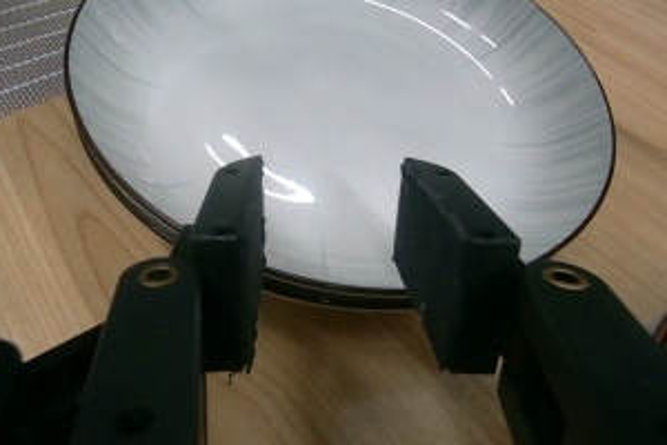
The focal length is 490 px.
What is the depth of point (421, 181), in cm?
9.1
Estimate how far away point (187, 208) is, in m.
0.139
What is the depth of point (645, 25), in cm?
28.5
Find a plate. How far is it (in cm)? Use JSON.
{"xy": [336, 54], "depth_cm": 20.7}
